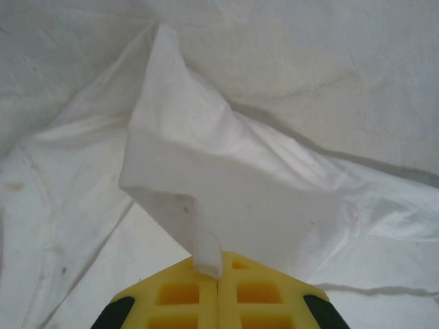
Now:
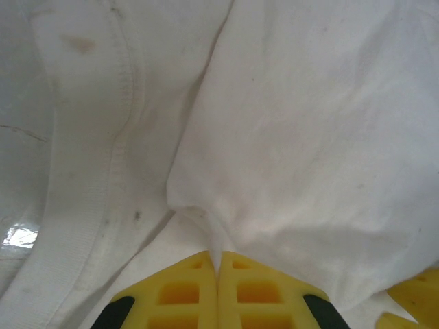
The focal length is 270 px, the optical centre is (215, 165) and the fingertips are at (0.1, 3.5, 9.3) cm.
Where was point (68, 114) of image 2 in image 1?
[12, 218]
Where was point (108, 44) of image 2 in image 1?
[31, 183]
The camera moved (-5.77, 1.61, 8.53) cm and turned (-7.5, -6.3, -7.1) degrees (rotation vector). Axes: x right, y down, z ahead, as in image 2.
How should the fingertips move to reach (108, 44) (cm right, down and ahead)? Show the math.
Match in image 1: (31, 183)
Lens distortion: small
With the camera's turn undone = (31, 183) rotated by (7.5, 6.3, 7.1) degrees = (72, 128)
Parallax in y = 128 - 44 = 84 px
Pixels from centre = 128 - 165 = -37 px
Depth = (focal length · move down - pixels from centre · move ahead) / parallax = (270 · 1.61 - (-37) · 8.53) / 84 = (434.7 - (-315.61)) / 84 = 750.31 / 84 = 8.9 cm
Right of the camera = (x - centre x) · depth / focal length = (108 - 215) · 8.9 / 270 = -3.5 cm
Down from the camera = (y - centre y) · depth / focal length = (44 - 165) · 8.9 / 270 = -4.0 cm
From the fingertips = (right, down, depth) - fingertips = (-3.5, -4.0, 8.9) - (0.1, 3.5, 9.3) = (-3.6, -7.5, -0.4) cm
Would the fingertips close on that exact spot? no
